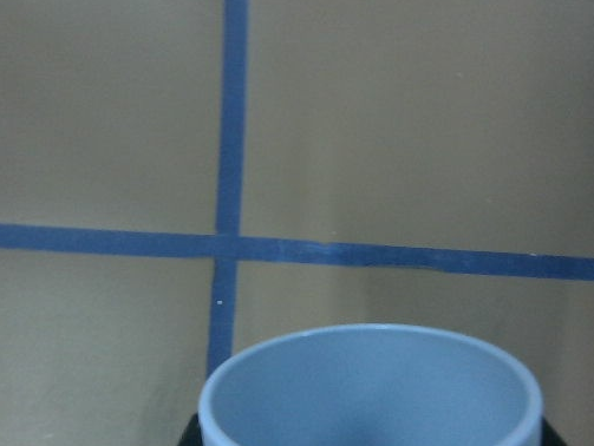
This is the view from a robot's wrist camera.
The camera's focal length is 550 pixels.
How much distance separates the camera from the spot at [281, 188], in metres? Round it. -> It's roughly 0.23 metres from the lens.
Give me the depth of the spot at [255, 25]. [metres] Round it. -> It's roughly 0.23 metres from the lens.
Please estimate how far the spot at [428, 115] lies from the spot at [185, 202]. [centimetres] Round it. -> It comes to 11 centimetres.
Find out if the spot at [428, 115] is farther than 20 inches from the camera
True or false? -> false
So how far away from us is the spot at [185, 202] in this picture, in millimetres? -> Roughly 224 millimetres from the viewpoint.
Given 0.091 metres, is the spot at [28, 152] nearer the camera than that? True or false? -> false
